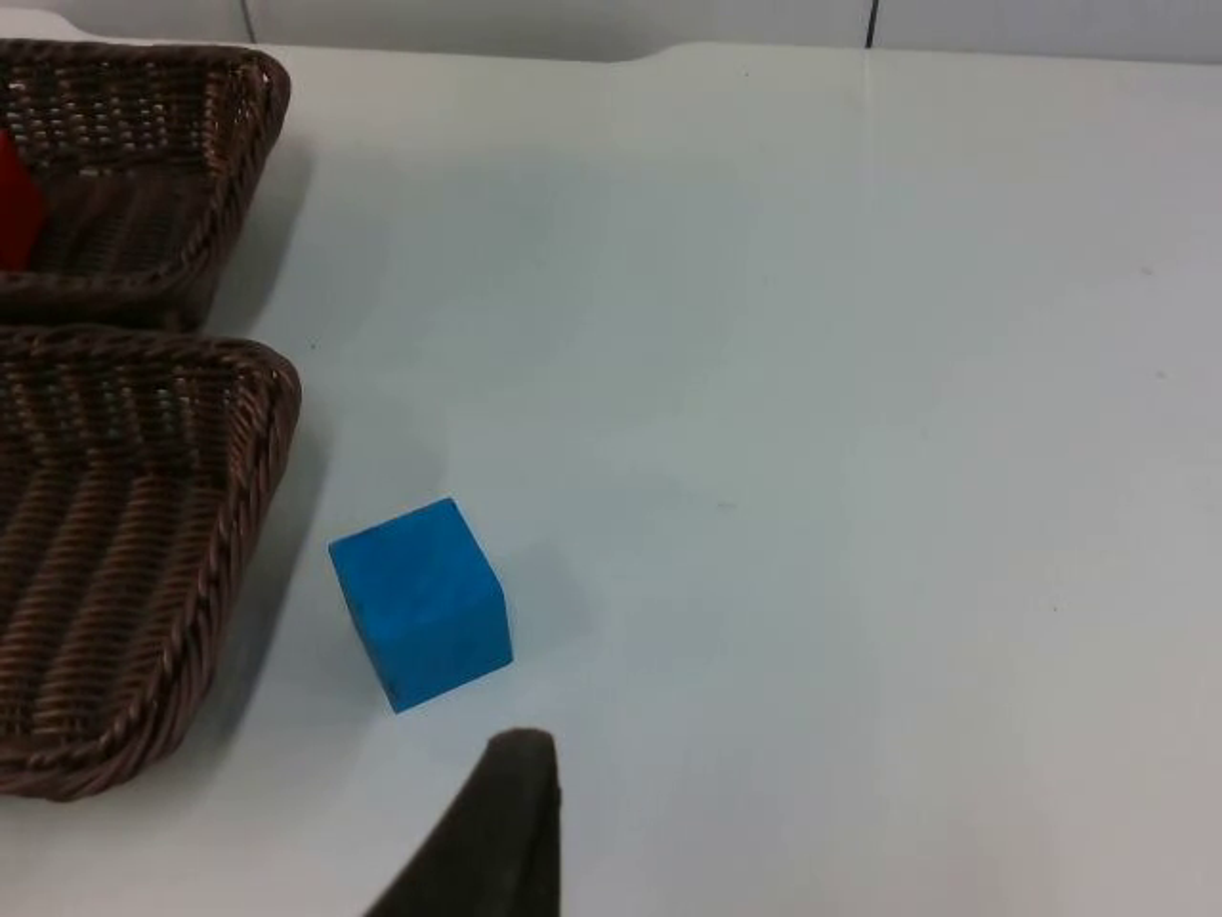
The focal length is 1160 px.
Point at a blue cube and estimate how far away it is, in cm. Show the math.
Position in the image: (417, 581)
Endpoints: (390, 519), (461, 684)
Span in the image = sqrt((461 - 390)^2 + (684 - 519)^2) = 180 px
True span ≈ 6.8 cm
Depth = focal length * true span / span in the image = 1160 * 6.8 / 180 = 43.8 cm
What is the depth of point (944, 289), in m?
0.58
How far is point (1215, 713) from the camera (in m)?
0.43
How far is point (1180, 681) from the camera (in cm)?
44.0
